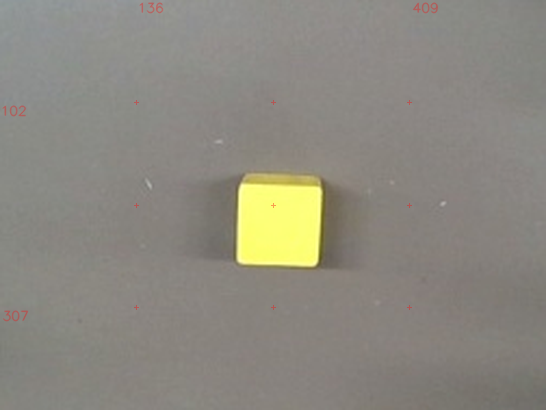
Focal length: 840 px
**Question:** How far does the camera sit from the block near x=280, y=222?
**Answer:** 49.8 cm, roughly.

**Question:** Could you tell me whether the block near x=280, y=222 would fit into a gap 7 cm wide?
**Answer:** yes

